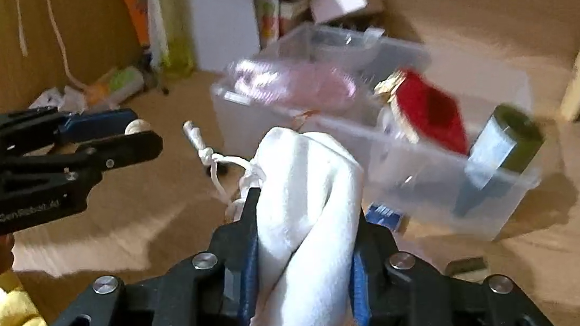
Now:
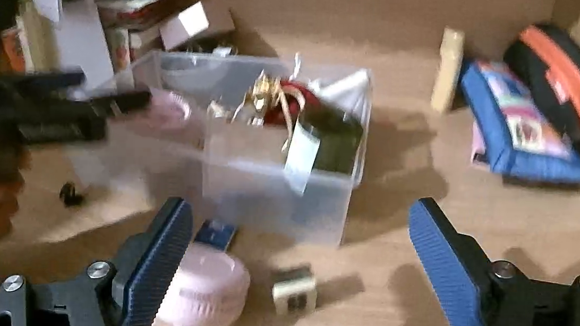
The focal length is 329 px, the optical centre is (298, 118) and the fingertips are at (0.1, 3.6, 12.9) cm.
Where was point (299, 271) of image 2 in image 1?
[472, 261]
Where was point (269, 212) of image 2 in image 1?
[434, 202]
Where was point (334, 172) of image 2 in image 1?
[514, 172]
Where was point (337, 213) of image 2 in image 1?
[501, 210]
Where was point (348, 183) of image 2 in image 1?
[526, 184]
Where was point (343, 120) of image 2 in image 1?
[528, 125]
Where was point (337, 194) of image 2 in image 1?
[507, 192]
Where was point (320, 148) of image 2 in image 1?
[513, 149]
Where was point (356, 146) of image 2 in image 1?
[536, 151]
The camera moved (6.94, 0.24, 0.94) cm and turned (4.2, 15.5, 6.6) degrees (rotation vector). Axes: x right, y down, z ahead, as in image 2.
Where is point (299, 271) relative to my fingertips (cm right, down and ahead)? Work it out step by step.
Match in image 1: (472, 261)
Lens distortion: too large to triangulate
Depth ≈ 17.5 cm
Right of the camera ≈ 0.0 cm
Down from the camera ≈ 8.8 cm
Offset = (right, down, depth) - fingertips = (0.0, 8.8, 17.5) - (0.1, 3.6, 12.9) = (-0.1, 5.2, 4.6) cm
Is that point where the fingertips would close? no
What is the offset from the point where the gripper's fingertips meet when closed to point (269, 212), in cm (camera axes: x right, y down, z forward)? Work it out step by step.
Match in image 1: (434, 202)
Lens distortion: too large to triangulate
Depth ≈ 22.0 cm
Right of the camera ≈ -2.1 cm
Down from the camera ≈ 6.5 cm
Offset = (right, down, depth) - fingertips = (-2.1, 6.5, 22.0) - (0.1, 3.6, 12.9) = (-2.2, 2.9, 9.1) cm
Is that point where the fingertips would close? no
